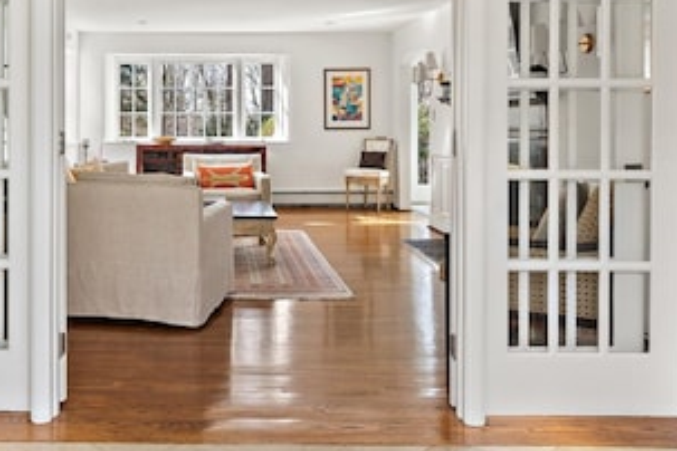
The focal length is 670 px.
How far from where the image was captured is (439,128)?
7.80 metres

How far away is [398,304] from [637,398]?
1.63 m

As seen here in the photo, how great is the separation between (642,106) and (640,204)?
0.38 m

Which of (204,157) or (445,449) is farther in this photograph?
(204,157)

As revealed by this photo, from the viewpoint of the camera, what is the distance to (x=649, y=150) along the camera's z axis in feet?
9.14

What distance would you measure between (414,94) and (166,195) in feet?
17.0

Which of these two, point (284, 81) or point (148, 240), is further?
point (284, 81)

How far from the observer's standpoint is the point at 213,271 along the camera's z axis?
3949mm

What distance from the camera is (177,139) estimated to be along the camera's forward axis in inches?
337

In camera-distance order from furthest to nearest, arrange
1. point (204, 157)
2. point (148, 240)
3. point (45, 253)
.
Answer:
point (204, 157), point (148, 240), point (45, 253)

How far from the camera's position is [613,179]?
278cm

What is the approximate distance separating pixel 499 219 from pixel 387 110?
21.3 ft

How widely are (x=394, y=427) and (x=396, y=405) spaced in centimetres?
20

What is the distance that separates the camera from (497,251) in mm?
2712

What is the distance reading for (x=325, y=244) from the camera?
6.23 metres

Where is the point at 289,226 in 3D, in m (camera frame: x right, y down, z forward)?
(-0.56, 0.00, 7.23)

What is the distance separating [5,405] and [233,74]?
678 cm

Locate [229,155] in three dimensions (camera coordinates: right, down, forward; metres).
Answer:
(-1.43, -0.91, 8.49)

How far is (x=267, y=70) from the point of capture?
8.82 meters

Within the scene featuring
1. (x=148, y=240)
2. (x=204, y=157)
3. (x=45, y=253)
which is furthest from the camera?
(x=204, y=157)

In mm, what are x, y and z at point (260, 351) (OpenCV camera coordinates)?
(-403, 612, 3383)

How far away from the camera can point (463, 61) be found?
2.60 metres

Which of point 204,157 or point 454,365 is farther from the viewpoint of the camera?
point 204,157
